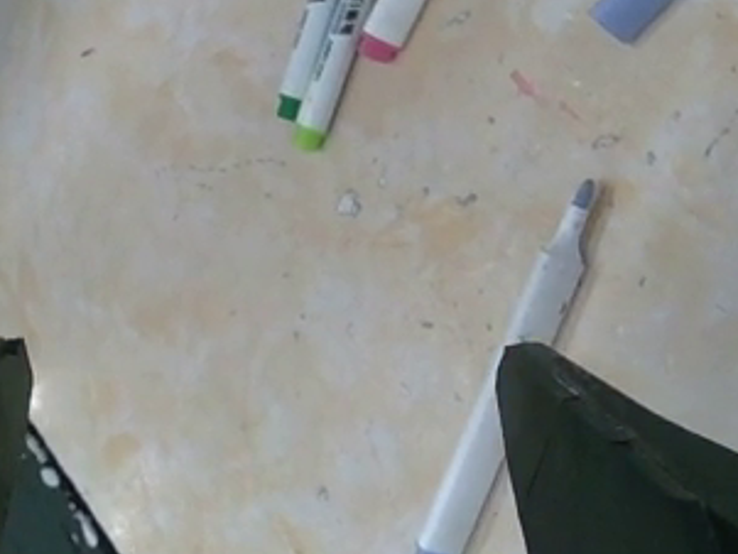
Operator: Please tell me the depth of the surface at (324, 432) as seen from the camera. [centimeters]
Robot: 30.2 cm from the camera.
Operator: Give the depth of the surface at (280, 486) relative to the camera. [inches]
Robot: About 12.3 in from the camera.
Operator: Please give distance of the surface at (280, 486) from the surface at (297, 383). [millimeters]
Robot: Roughly 34 mm in a straight line.
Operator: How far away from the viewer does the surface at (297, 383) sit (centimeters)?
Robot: Roughly 31.0 cm.
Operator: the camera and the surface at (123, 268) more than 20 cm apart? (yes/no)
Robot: yes
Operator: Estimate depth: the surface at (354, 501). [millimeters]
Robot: Close to 293 mm.
